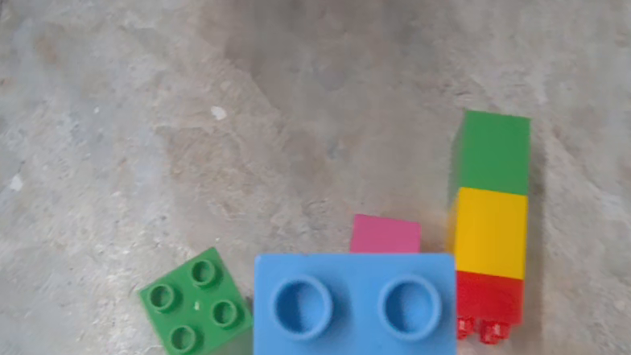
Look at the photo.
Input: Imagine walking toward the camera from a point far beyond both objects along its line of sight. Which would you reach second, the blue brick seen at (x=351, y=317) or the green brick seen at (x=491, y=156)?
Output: the blue brick
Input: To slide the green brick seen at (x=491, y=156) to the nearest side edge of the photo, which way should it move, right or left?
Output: right
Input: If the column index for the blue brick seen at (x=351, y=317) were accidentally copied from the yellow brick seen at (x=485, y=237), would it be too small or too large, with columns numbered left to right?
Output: too large
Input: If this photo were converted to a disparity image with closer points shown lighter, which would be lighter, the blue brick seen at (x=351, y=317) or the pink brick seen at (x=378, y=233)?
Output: the blue brick
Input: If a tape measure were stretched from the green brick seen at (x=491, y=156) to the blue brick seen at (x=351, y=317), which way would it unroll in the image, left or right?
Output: left
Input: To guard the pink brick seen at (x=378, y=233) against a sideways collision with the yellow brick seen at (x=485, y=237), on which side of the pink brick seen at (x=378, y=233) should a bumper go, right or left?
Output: right
